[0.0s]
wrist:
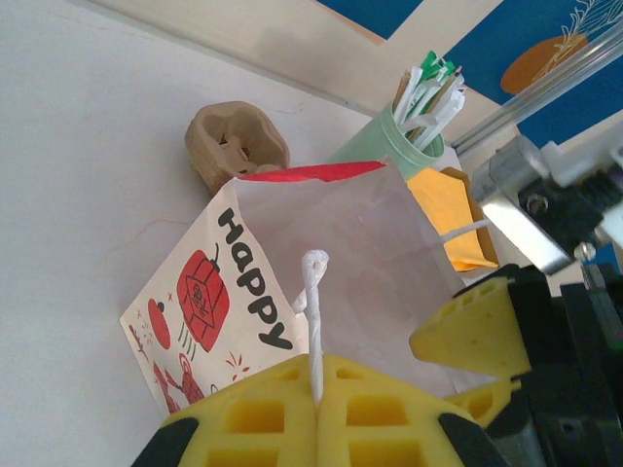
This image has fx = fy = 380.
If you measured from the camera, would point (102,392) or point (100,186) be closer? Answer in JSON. {"result": "point (102,392)"}
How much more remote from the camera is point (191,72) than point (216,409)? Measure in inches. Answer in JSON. {"result_in": 18.6}
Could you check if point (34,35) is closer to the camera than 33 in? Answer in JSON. {"result": true}
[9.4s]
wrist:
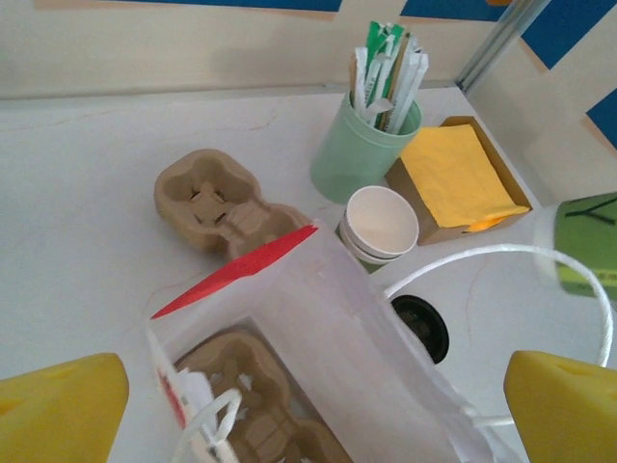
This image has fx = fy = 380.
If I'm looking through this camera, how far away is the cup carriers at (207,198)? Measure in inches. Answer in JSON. {"result_in": 18.7}
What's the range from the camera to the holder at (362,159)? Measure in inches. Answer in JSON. {"result_in": 19.5}
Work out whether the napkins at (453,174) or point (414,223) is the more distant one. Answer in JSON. {"result": "napkins at (453,174)"}
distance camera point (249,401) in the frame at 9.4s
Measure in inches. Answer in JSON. {"result_in": 15.7}
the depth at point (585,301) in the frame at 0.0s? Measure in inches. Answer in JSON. {"result_in": 5.8}
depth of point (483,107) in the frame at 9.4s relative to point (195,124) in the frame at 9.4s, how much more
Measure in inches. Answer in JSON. {"result_in": 11.7}
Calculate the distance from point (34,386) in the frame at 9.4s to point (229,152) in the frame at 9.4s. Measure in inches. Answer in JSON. {"result_in": 20.3}
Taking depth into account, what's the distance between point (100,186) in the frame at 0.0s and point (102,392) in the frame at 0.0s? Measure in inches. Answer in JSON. {"result_in": 8.0}
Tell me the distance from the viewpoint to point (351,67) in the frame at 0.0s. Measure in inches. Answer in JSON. {"result_in": 27.6}
